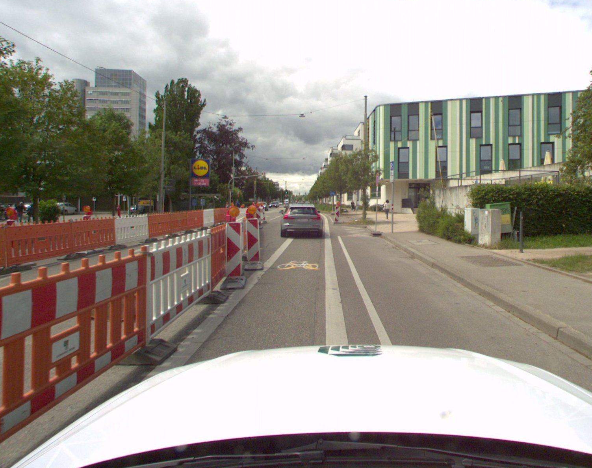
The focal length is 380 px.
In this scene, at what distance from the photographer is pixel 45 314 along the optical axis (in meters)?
2.84

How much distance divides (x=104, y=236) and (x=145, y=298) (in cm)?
1049

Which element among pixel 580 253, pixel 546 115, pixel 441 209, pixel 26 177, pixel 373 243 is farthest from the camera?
pixel 546 115

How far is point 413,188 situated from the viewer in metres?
44.9

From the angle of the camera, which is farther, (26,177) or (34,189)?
(26,177)

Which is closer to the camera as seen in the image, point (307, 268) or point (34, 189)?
point (307, 268)

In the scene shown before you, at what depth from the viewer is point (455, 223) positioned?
12.9 meters

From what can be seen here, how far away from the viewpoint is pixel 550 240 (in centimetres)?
1100

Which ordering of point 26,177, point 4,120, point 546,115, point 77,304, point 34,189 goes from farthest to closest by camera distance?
point 546,115 → point 26,177 → point 34,189 → point 4,120 → point 77,304

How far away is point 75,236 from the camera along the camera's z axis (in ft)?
39.5

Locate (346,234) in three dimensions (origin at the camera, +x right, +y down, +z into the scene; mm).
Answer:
(2511, 30, 18240)

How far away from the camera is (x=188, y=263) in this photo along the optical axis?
526 centimetres

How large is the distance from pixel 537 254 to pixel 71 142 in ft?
75.4

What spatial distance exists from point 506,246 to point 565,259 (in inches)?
96.2

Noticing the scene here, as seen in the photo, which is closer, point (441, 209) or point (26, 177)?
point (441, 209)

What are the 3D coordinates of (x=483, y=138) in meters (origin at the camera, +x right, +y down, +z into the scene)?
(18.18, -9.05, 34.20)

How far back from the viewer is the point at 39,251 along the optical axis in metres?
10.7

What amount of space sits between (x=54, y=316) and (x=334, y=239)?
13.9 m

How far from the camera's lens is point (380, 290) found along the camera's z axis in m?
6.72

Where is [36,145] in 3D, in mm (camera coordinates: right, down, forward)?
(-11484, -4015, 18585)

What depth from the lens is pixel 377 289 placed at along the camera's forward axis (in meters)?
6.84

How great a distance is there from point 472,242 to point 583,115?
5.11 m

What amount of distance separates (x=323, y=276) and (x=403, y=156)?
35.4 m
